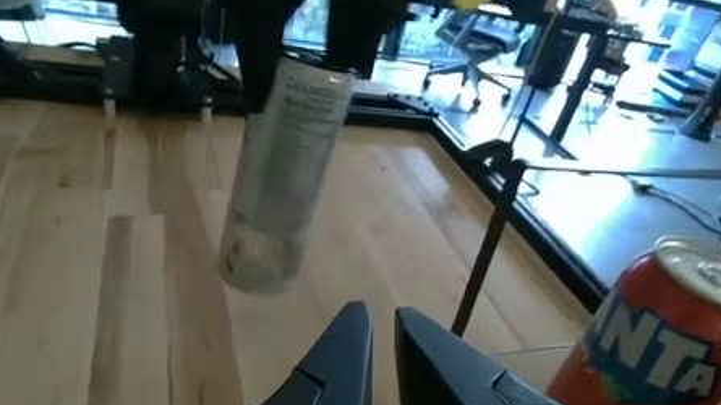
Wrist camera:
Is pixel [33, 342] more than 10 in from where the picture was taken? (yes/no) Yes.
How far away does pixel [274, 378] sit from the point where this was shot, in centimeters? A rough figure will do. 34
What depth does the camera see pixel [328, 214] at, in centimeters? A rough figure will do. 52
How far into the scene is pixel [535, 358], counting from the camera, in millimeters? 344
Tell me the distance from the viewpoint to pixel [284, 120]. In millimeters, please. 293
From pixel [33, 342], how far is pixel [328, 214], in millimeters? 278
